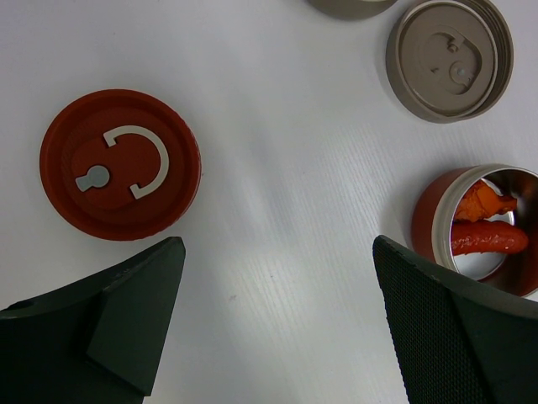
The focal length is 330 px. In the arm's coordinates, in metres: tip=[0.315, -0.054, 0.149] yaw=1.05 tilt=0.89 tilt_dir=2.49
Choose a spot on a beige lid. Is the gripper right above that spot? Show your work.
Beige lid: pixel (449, 50)
Going straight down, the gripper lands at: (253, 227)
Gap right in the image ≈ 0.181 m
Gap up in the image ≈ 0.160 m
Image right, in the arm's axes = (cos(yaw), sin(yaw)) = (cos(1.05), sin(1.05)) = (0.498, 0.867)
Image up, in the arm's axes = (-sin(yaw), cos(yaw)) = (-0.867, 0.498)
Move = gap right * image right + gap up * image up = 0.181 * (0.498, 0.867) + 0.160 * (-0.867, 0.498) = (-0.049, 0.237) m
Target = tip + move = (0.315, -0.054) + (-0.049, 0.237) = (0.266, 0.183) m
Distance to move = sqrt((-0.049)^2 + 0.237^2) = 0.242 m
Lined up (within 0.02 m)? 0.242 >= 0.02, so no
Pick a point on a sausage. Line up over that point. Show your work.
Sausage: pixel (482, 236)
Going straight down, the gripper lands at: (253, 227)
Gap right in the image ≈ 0.193 m
Gap up in the image ≈ -0.009 m
Image right, in the arm's axes = (cos(yaw), sin(yaw)) = (cos(1.05), sin(1.05)) = (0.498, 0.867)
Image up, in the arm's axes = (-sin(yaw), cos(yaw)) = (-0.867, 0.498)
Move = gap right * image right + gap up * image up = 0.193 * (0.498, 0.867) + (-0.009) * (-0.867, 0.498) = (0.104, 0.163) m
Target = tip + move = (0.315, -0.054) + (0.104, 0.163) = (0.419, 0.109) m
Distance to move = sqrt(0.104^2 + 0.163^2) = 0.193 m
Already lined up (within 0.02 m)? 0.193 >= 0.02, so no
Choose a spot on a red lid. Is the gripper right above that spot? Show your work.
Red lid: pixel (120, 167)
Going straight down, the gripper lands at: (253, 227)
Gap right in the image ≈ -0.102 m
Gap up in the image ≈ 0.047 m
Image right, in the arm's axes = (cos(yaw), sin(yaw)) = (cos(1.05), sin(1.05)) = (0.498, 0.867)
Image up, in the arm's axes = (-sin(yaw), cos(yaw)) = (-0.867, 0.498)
Move = gap right * image right + gap up * image up = -0.102 * (0.498, 0.867) + 0.047 * (-0.867, 0.498) = (-0.092, -0.065) m
Target = tip + move = (0.315, -0.054) + (-0.092, -0.065) = (0.223, -0.119) m
Distance to move = sqrt((-0.092)^2 + (-0.065)^2) = 0.113 m
Lined up (within 0.02 m)? 0.113 >= 0.02, so no
